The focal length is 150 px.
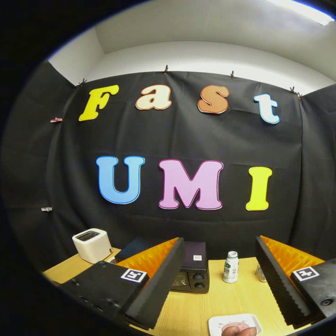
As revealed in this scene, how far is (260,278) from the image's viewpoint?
0.396m

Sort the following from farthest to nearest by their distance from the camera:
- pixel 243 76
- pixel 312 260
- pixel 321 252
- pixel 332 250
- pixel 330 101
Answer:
pixel 243 76 → pixel 330 101 → pixel 321 252 → pixel 332 250 → pixel 312 260

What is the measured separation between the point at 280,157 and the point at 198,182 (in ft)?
1.857

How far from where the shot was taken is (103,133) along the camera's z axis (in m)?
0.939

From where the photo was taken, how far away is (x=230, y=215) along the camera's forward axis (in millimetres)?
782

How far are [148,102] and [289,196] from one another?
1.168 meters

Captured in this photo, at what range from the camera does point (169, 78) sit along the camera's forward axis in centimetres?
92.9

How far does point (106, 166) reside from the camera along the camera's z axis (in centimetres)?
91.1

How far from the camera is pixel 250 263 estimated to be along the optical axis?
552mm

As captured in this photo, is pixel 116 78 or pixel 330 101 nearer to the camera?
pixel 330 101

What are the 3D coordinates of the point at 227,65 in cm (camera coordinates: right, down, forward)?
(37.4, -96.7, 91.5)

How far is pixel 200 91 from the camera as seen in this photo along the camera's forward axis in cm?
88.2

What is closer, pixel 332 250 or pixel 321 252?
pixel 332 250

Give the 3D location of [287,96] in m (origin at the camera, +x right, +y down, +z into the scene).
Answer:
(0.858, -0.689, 0.803)

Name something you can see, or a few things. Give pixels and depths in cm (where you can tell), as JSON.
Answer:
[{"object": "white plate", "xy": [234, 322]}, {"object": "small white bottle", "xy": [231, 267], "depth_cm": 42.3}, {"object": "light wooden table", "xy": [218, 308]}, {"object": "white toaster", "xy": [92, 245]}, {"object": "black toaster oven", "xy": [192, 273], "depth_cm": 36.4}]

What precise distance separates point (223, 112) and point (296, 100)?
27.78 inches

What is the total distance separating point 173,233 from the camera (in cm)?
81.8

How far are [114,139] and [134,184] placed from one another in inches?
13.64
